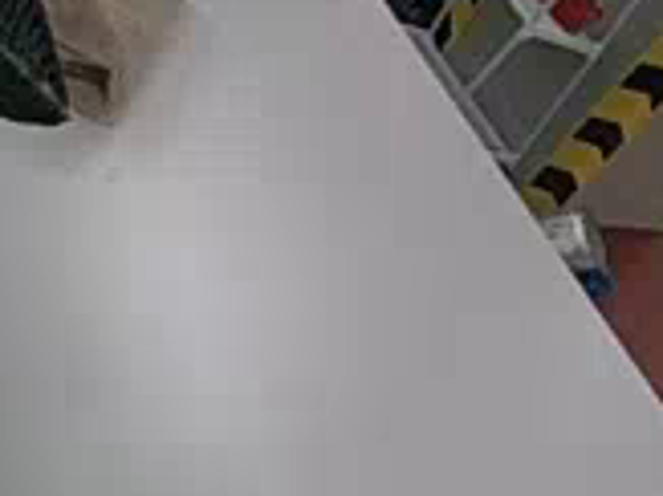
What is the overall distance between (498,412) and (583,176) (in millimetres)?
2088

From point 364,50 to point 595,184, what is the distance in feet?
6.598

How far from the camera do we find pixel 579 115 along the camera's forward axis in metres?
2.422

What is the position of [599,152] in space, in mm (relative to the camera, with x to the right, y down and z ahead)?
(740, -262, 2405)

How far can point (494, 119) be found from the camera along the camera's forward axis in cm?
262.4

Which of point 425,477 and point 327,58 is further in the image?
point 327,58

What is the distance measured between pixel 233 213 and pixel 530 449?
7.91 inches

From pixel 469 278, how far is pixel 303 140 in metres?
0.132

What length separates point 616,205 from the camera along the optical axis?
2.704m

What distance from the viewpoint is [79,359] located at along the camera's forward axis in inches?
13.93

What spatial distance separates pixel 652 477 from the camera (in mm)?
505

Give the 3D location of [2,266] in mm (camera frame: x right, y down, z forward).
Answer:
(-130, 8, 367)

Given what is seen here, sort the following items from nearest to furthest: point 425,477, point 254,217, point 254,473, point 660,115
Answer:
point 254,473
point 425,477
point 254,217
point 660,115

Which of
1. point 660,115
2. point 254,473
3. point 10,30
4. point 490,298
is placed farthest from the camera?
point 660,115

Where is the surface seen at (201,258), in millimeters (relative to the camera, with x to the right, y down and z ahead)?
(-61, 6, 431)

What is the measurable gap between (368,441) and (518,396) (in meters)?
0.124

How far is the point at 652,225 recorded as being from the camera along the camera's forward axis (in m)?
2.949

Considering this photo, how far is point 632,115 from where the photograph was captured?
2331 millimetres

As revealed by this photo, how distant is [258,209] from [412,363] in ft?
0.382

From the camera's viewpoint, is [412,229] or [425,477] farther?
[412,229]

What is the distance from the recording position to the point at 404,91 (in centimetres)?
67.5

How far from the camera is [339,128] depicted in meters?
0.587

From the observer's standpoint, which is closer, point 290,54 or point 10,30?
point 10,30
